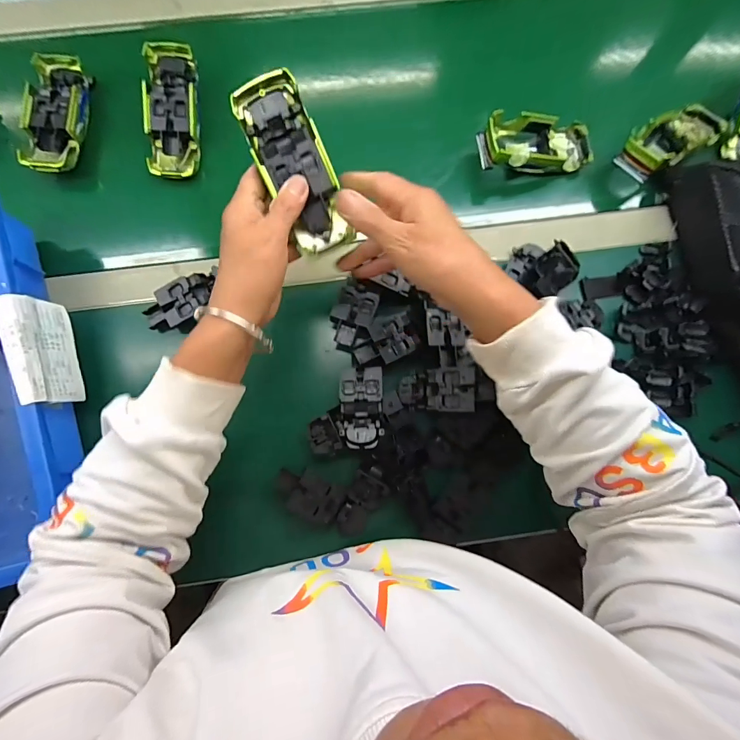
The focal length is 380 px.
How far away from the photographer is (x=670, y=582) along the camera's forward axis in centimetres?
23.3

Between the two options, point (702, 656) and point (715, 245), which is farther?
point (715, 245)

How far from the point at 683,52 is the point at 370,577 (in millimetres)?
897

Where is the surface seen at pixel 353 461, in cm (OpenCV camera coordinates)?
(-1.7, 9.4, 38.4)

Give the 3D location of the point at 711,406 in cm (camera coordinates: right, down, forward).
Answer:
(36.2, 3.9, 41.3)

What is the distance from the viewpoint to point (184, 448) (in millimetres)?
276

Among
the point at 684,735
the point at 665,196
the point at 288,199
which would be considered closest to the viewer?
the point at 684,735

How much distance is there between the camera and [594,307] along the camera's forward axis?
1.397 feet

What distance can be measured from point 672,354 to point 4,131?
0.822 meters

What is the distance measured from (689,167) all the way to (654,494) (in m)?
0.381

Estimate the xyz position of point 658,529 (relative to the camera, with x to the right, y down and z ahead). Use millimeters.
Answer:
(188, 104, 250)

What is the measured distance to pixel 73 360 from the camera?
14.90 inches

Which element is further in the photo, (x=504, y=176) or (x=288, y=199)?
(x=504, y=176)

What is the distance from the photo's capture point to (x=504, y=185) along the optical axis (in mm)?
477

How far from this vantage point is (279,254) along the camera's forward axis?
28.5 centimetres

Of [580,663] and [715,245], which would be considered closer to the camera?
[580,663]

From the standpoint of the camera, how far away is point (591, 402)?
266 mm

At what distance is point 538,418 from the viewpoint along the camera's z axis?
0.291 meters

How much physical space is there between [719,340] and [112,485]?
1.941 feet

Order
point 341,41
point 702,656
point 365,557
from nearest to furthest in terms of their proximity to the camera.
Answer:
1. point 702,656
2. point 365,557
3. point 341,41

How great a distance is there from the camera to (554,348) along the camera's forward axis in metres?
0.263

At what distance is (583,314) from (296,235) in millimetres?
308

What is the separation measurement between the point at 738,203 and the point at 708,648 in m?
0.412
